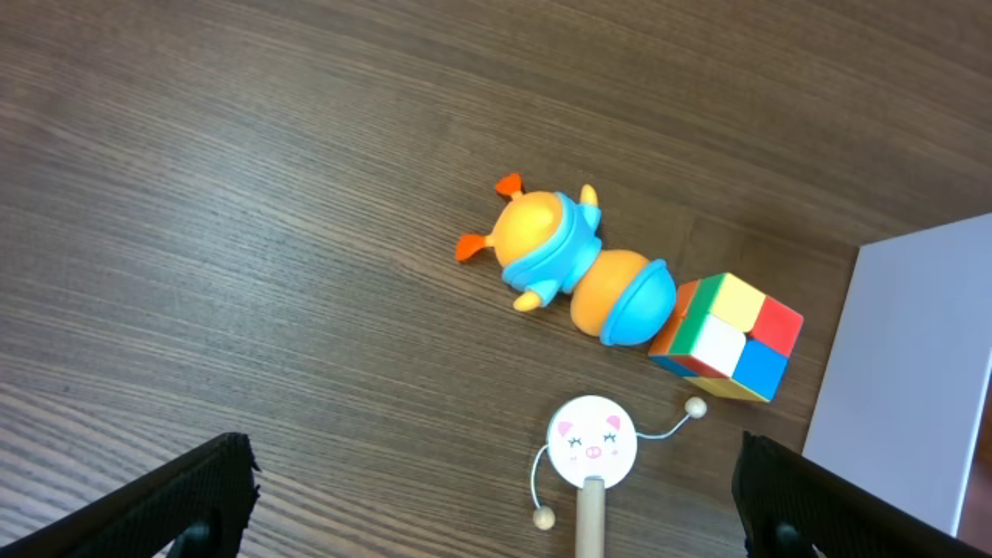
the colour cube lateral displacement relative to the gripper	right 11.5 cm
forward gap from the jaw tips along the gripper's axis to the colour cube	14.3 cm
